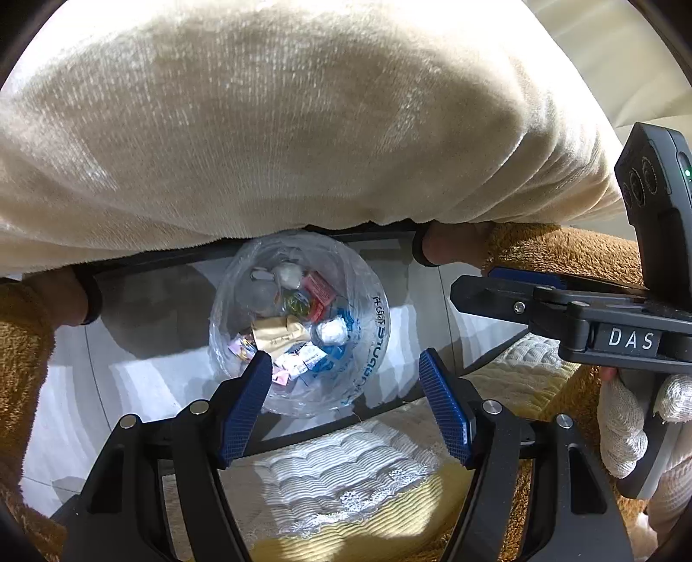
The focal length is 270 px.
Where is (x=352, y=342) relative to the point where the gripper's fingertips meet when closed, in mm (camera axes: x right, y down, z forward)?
(9, 58, 321)

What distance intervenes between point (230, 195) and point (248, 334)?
1.071 ft

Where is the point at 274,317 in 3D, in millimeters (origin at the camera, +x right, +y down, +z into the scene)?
(-120, 47, 429)

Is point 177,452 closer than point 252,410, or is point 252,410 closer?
point 177,452

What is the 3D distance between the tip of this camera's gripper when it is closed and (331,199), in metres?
0.081

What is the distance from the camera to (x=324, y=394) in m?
0.364

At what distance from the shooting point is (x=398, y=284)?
562 mm

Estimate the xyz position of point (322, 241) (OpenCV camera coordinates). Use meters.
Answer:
(-0.033, -0.062, 0.354)

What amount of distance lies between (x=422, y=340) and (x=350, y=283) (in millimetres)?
257

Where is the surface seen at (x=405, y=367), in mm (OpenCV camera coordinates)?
(123, 169, 545)

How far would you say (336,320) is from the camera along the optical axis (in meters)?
0.473

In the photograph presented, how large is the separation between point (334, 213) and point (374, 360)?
0.259 meters

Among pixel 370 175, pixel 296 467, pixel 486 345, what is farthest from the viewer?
pixel 486 345

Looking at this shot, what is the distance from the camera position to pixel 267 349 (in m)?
0.392

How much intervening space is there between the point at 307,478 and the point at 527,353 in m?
0.493

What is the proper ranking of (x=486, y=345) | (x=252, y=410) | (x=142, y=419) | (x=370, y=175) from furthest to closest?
(x=486, y=345), (x=142, y=419), (x=370, y=175), (x=252, y=410)

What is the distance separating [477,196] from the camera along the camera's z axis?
168 mm

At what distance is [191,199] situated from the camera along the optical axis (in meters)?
0.092

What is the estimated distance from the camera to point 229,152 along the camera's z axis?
7.5cm

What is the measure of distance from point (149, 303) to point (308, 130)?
1.498ft

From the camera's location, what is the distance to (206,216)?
0.111 meters

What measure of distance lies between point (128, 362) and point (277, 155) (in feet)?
1.614

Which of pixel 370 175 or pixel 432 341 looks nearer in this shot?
pixel 370 175

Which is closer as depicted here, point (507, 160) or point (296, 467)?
point (507, 160)

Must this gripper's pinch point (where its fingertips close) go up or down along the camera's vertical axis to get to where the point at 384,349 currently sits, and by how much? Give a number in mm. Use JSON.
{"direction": "down", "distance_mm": 48}

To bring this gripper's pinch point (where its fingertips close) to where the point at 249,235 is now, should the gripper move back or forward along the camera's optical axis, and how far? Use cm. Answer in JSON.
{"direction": "forward", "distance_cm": 2.5}

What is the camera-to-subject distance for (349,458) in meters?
0.299
